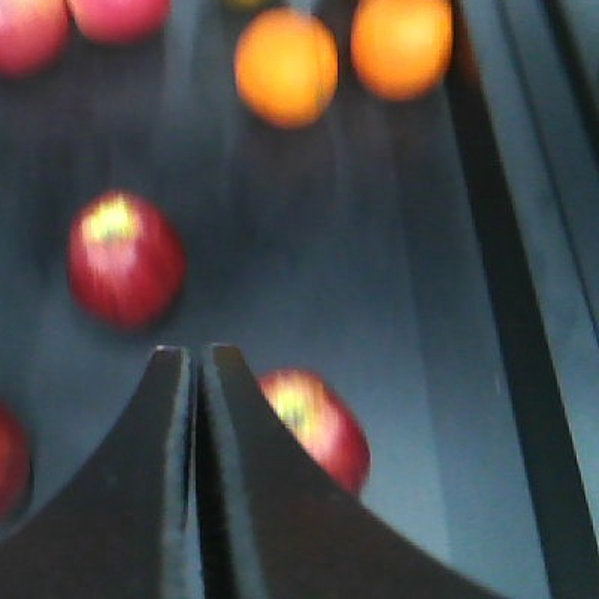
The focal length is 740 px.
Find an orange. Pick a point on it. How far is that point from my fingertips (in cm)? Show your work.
Where the fingertips would meet: pixel (197, 402), depth ~ 12.0 cm
Orange: pixel (287, 54), depth ~ 52.0 cm
Forward = object depth - fingertip depth = 52.0 - 12.0 = 40.0 cm
Right of the fingertips ~ 6.3 cm
Down from the fingertips ~ -14.4 cm
Distance = sqrt(forward**2 + right**2 + down**2) = sqrt(40.0**2 + 6.3**2 + (-14.4)**2) = 43.0 cm
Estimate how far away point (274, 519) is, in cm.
7.1
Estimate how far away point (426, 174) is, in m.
0.528
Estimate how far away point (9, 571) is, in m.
0.061
